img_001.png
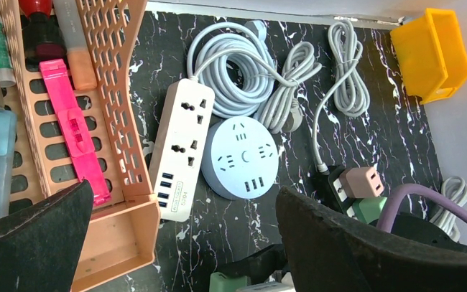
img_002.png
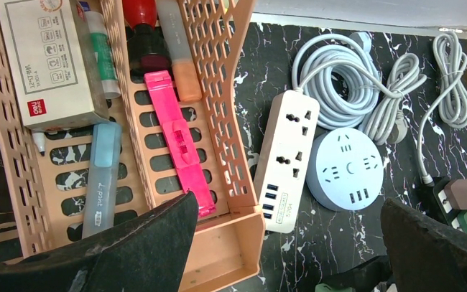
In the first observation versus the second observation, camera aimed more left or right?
right
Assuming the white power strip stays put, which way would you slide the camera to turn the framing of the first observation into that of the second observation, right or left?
left
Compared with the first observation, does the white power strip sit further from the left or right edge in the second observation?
left
